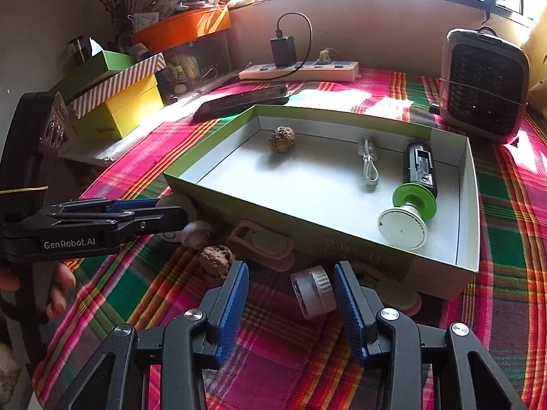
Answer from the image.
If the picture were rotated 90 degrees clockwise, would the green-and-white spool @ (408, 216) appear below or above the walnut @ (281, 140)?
Below
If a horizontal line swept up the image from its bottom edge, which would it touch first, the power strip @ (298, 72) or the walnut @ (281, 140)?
The walnut
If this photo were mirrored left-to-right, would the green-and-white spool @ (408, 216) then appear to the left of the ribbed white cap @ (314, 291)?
Yes
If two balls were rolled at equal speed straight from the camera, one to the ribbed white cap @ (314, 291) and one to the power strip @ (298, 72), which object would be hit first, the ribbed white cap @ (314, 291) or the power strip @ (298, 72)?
The ribbed white cap
